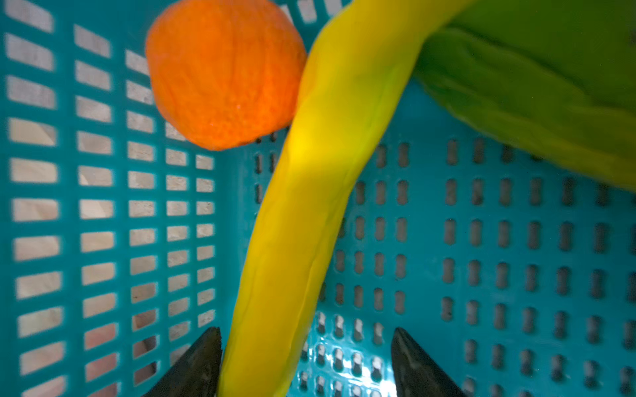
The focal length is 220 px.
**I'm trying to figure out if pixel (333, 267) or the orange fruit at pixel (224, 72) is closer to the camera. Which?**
the orange fruit at pixel (224, 72)

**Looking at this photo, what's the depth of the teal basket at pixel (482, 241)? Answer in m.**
0.091 m

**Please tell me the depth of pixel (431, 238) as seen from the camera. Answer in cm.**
9.8 cm

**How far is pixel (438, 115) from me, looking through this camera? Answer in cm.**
9.5 cm

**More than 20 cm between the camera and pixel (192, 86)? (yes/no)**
no

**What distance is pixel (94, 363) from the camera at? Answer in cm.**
8.4 cm

